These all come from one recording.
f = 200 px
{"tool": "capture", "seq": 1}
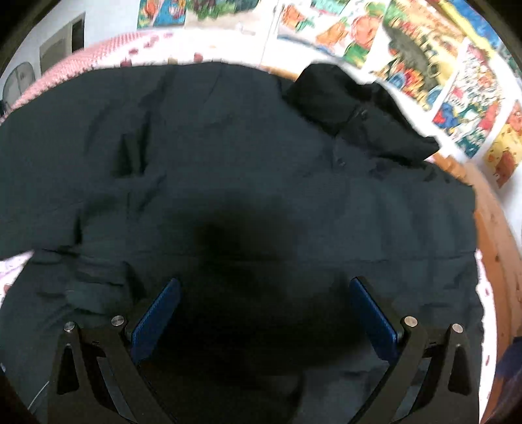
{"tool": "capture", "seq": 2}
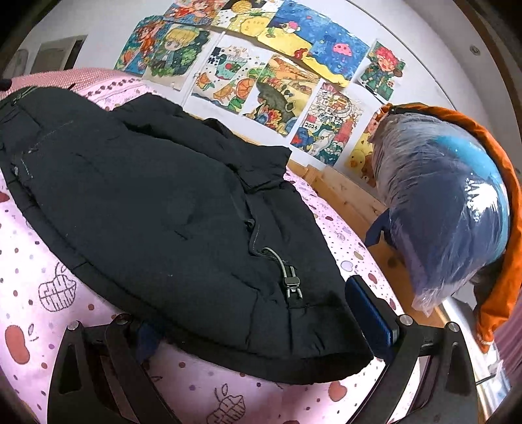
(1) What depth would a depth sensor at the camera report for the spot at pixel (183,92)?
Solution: 0.768 m
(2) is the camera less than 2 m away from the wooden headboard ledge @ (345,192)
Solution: Yes
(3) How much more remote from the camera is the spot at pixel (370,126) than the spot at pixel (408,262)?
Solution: 0.602 m
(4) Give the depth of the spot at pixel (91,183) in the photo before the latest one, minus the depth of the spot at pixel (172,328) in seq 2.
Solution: 0.045 m
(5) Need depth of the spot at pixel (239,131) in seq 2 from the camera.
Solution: 0.881 m
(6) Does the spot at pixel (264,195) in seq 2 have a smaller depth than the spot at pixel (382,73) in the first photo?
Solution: Yes
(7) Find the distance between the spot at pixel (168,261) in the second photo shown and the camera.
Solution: 0.103 m
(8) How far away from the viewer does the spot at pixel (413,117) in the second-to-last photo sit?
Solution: 0.440 m
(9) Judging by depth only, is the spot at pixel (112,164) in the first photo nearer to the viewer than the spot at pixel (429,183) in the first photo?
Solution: Yes
